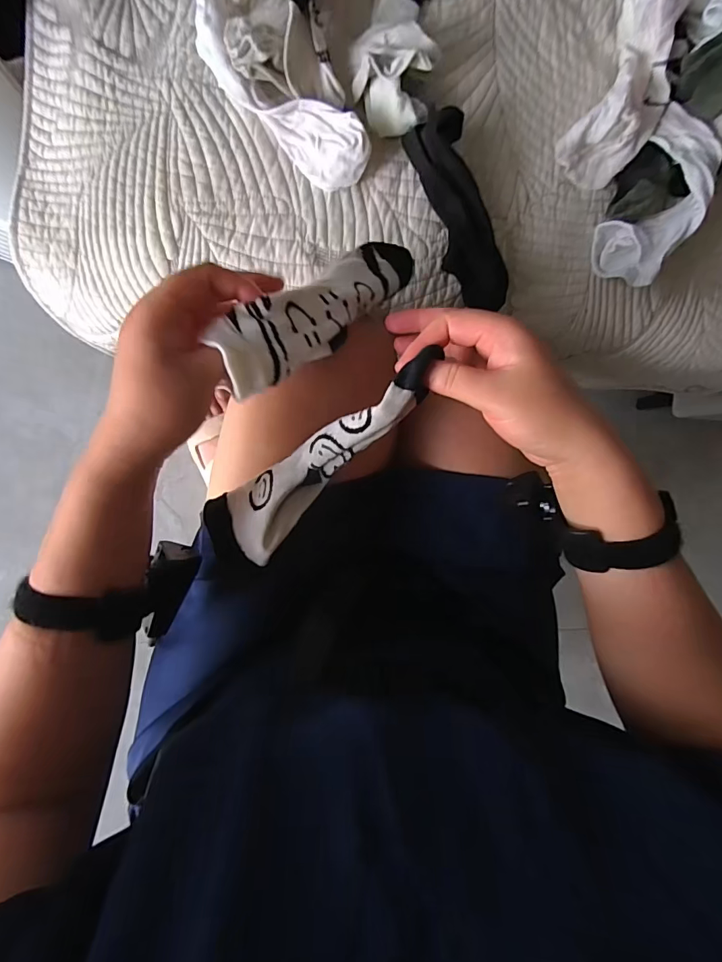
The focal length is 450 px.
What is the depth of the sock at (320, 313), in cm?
33.5
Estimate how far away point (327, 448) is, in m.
0.31
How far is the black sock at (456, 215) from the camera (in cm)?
40.3
